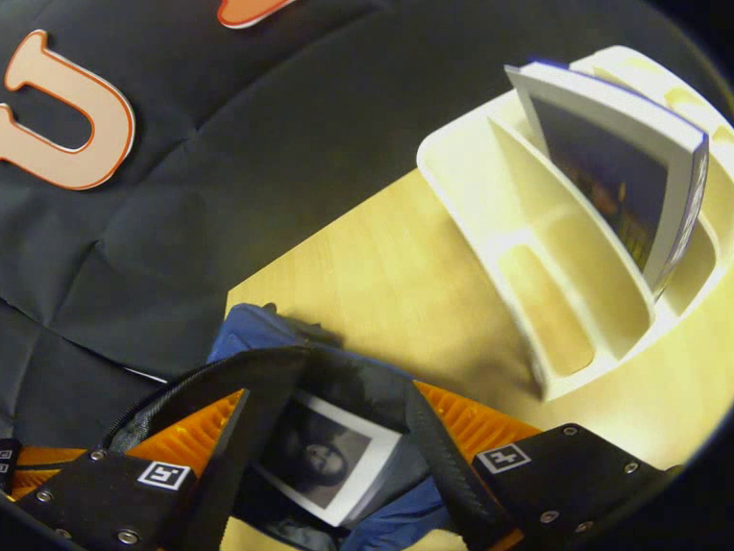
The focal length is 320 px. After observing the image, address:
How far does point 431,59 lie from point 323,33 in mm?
160

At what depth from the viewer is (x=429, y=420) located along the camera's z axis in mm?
110

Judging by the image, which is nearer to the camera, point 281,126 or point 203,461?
point 203,461

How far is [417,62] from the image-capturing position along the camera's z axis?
33.0 cm

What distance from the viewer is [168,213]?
1.435 ft

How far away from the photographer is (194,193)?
0.422 m

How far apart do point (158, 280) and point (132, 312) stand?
105mm

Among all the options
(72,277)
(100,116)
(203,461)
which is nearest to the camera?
(203,461)

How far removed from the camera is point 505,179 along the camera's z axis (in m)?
0.278

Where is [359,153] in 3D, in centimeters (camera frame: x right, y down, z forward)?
(-0.5, -21.8, 45.7)

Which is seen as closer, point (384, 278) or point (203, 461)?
point (203, 461)

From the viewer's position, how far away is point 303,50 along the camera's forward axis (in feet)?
0.903

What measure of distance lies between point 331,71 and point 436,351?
1.355 feet

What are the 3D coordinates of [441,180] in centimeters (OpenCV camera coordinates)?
(6.7, -9.2, 25.3)

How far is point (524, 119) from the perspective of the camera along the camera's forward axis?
0.742 ft

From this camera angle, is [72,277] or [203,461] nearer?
[203,461]

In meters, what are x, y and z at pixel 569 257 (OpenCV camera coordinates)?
(0.216, -0.018, 0.274)

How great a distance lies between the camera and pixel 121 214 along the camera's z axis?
0.401m

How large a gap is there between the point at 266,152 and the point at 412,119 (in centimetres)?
23.3

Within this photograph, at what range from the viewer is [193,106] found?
0.962 feet

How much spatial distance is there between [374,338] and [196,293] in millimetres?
455

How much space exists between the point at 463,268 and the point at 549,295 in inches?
4.76

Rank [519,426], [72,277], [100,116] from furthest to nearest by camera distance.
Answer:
1. [72,277]
2. [100,116]
3. [519,426]
